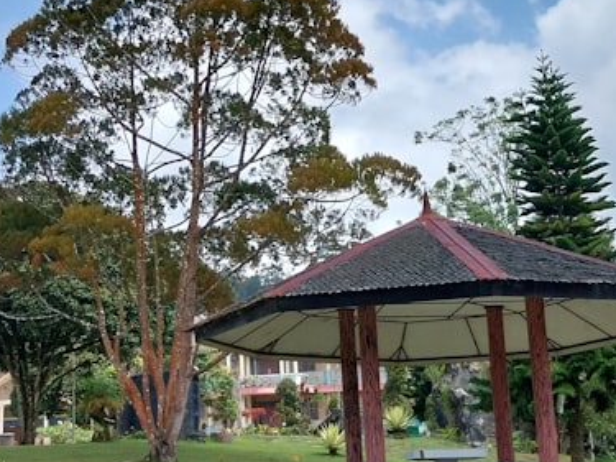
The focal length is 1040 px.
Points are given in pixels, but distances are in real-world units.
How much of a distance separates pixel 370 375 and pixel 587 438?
19.1 metres

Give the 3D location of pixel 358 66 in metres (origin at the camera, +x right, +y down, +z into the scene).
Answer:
(0.87, -2.90, 18.51)

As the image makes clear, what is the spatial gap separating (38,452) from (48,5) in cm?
872

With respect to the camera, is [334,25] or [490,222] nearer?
[334,25]

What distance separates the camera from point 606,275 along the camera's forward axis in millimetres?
8905

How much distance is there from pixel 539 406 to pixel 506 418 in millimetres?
1587

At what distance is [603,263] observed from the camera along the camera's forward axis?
946 centimetres

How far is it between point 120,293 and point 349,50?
19.9 ft

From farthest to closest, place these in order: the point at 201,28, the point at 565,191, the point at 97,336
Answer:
1. the point at 97,336
2. the point at 565,191
3. the point at 201,28

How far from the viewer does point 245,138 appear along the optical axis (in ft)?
60.2

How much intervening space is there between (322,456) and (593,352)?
6.65m

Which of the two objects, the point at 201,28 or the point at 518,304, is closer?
the point at 518,304

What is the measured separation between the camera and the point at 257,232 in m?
17.4

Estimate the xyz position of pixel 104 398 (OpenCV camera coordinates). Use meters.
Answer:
(-5.93, 4.87, 29.75)

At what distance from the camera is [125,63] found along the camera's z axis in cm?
1796

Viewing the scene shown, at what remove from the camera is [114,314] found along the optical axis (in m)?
26.7

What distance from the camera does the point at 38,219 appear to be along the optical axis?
19.1m

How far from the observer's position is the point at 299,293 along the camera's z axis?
8.56 m

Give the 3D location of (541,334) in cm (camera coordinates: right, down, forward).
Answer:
(198, 89, 913)

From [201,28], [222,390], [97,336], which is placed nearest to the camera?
[201,28]

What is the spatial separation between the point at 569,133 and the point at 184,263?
27.1 feet

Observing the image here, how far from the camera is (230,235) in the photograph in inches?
730

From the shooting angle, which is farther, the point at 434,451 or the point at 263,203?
the point at 263,203
